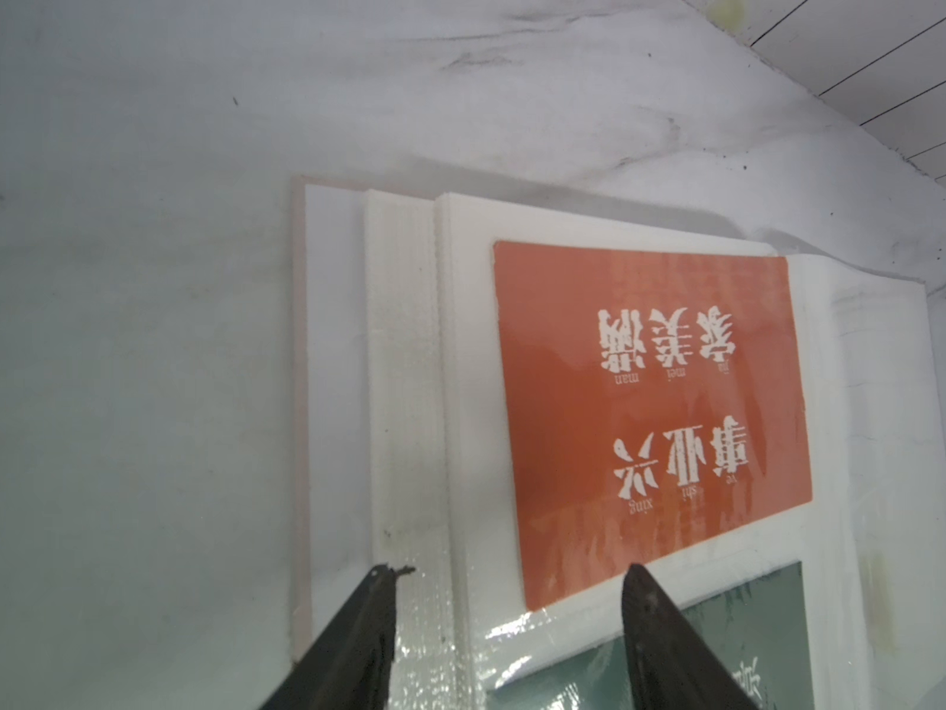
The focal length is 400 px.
I need the offset from my fingertips to the orange card at [651, 418] along my own left/right, up/down and forward/back axes. Give it in cm. Roughly is fine. Don't use digits.

Right by five centimetres; up by one centimetre; forward by five centimetres

